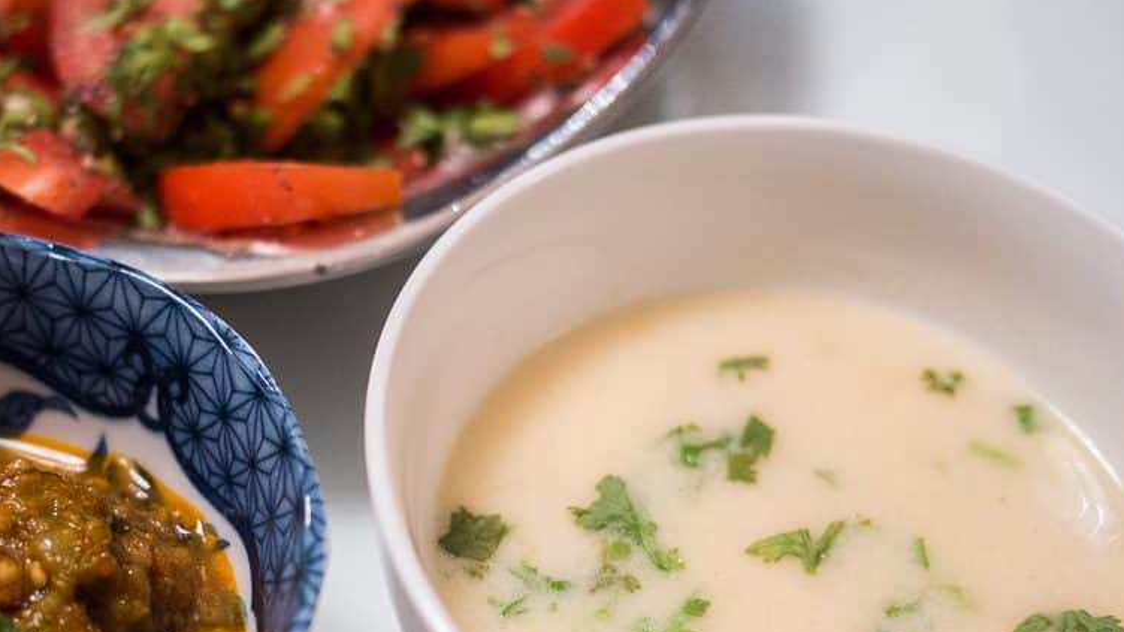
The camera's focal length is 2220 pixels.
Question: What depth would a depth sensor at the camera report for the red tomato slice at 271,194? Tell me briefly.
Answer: 39.1 centimeters from the camera.

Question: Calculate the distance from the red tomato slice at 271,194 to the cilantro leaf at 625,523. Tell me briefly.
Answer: They're about 9.2 centimeters apart.

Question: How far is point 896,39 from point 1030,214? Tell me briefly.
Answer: roughly 13.1 centimeters

